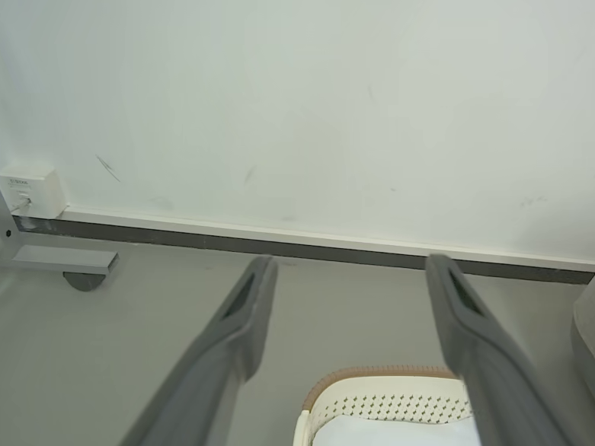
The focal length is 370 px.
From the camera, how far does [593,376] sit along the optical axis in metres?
0.53

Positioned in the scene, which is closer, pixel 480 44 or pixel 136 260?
pixel 480 44

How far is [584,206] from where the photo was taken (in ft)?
2.31

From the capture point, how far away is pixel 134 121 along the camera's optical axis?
27.59 inches

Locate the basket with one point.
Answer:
[388, 400]

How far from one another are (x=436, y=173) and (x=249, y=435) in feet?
1.80

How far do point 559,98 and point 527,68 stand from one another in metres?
0.08

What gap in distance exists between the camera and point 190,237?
833mm

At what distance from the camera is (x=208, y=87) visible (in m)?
0.65

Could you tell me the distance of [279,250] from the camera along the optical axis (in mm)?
833

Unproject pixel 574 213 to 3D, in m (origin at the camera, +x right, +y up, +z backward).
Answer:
(0.582, 0.022, -0.715)

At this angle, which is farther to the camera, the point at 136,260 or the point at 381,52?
the point at 136,260

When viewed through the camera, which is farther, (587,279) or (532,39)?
(587,279)

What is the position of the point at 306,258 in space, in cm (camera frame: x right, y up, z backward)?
(2.3, -7.9, -84.0)

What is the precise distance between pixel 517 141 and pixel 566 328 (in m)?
0.41

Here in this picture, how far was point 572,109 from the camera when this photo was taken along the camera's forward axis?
0.60 m

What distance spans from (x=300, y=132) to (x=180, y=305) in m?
0.39

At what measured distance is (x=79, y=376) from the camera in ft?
1.96
